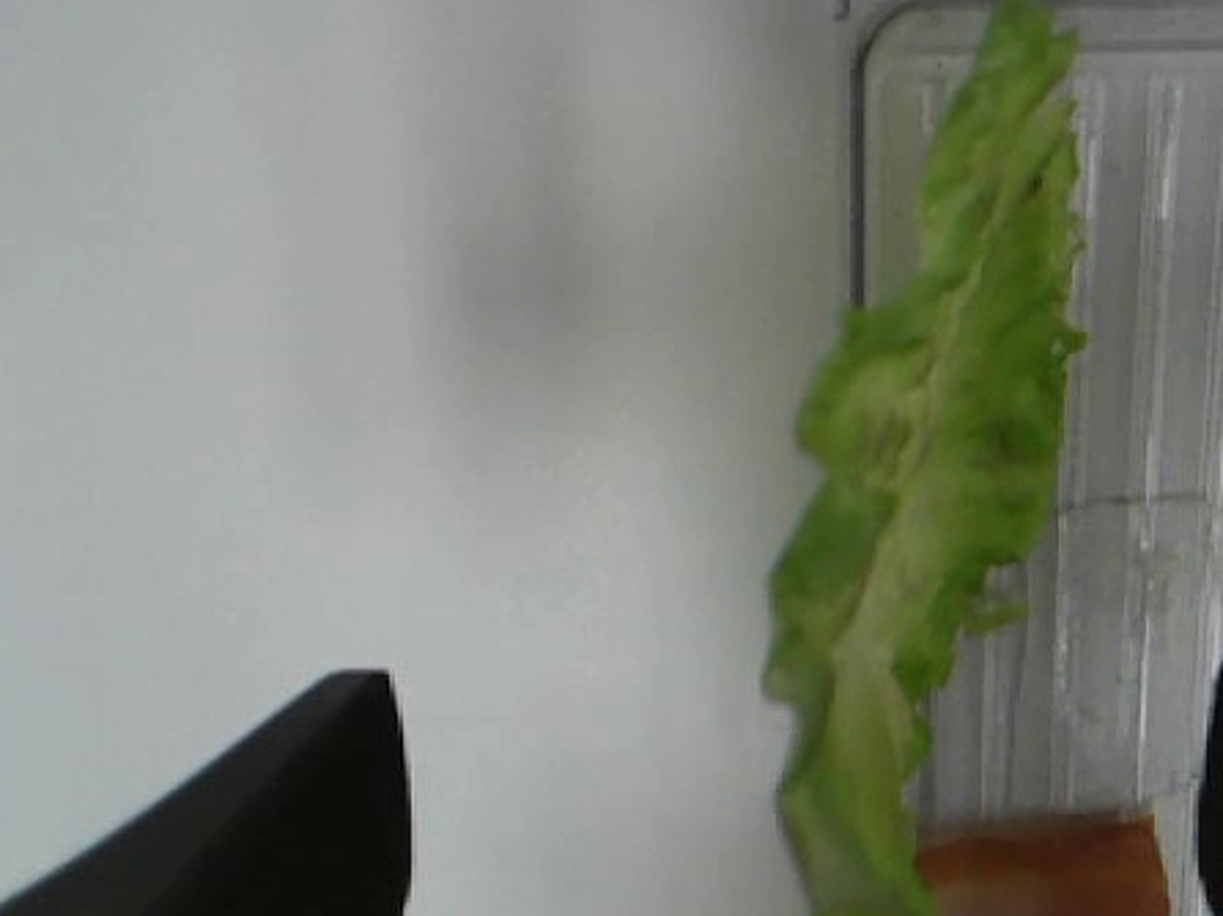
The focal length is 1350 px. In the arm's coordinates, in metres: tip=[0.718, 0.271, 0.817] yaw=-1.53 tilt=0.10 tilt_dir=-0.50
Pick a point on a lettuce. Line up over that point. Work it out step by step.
Lettuce: at (930, 519)
Spot straight below the gripper: (760, 452)
Gap right in the picture: about 0.024 m
Gap up in the picture: about -0.005 m
Picture right, in the arm's axes = (cos(yaw), sin(yaw)) = (cos(-1.53), sin(-1.53)) = (0.041, -0.999)
Picture up, in the arm's axes = (-sin(yaw), cos(yaw)) = (0.999, 0.041)
Move = gap right * picture right + gap up * picture up = 0.024 * (0.041, -0.999) + (-0.005) * (0.999, 0.041) = (-0.004, -0.024) m
New position = tip + move = (0.718, 0.271) + (-0.004, -0.024) = (0.714, 0.247) m
Length of the move = sqrt((-0.004)^2 + (-0.024)^2) = 0.024 m
Lined up to begin with (within 0.02 m)? 0.024 >= 0.02, so no
